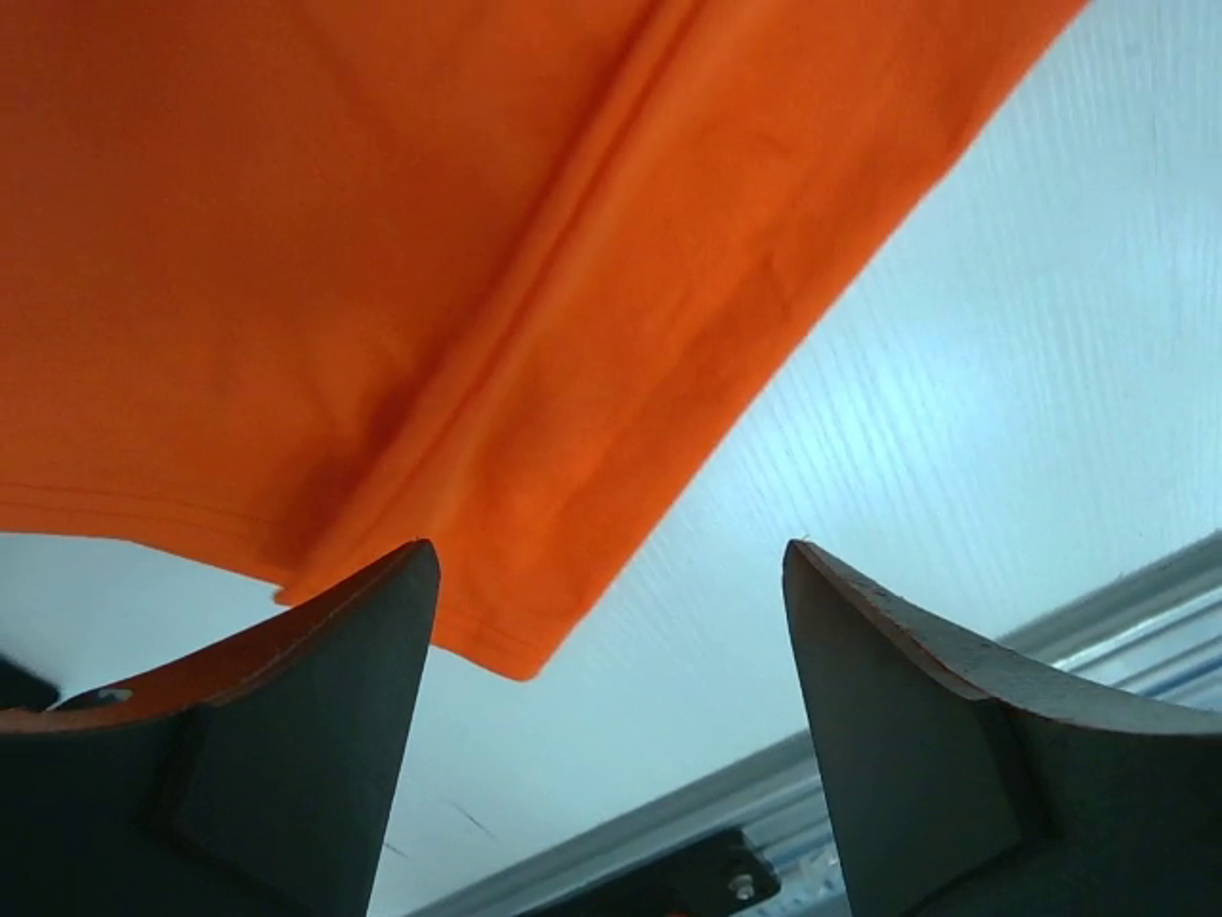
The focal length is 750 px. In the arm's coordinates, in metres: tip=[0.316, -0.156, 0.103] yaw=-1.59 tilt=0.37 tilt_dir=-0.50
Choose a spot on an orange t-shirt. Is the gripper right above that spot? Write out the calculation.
Orange t-shirt: at (367, 276)
Spot straight below the gripper: (558, 373)
Error right in the image ≈ -0.050 m
Error up in the image ≈ 0.032 m
Image right, in the arm's axes = (cos(yaw), sin(yaw)) = (cos(-1.59), sin(-1.59)) = (-0.019, -1.000)
Image up, in the arm's axes = (-sin(yaw), cos(yaw)) = (1.000, -0.019)
Move = error right × image right + error up × image up = -0.050 × (-0.019, -1.000) + 0.032 × (1.000, -0.019) = (0.033, 0.049) m
New position = tip + move = (0.316, -0.156) + (0.033, 0.049) = (0.349, -0.107) m
Distance to move = √(0.033² + 0.049²) = 0.059 m
Lined up (within 0.02 m)? 0.059 ≥ 0.02, so no
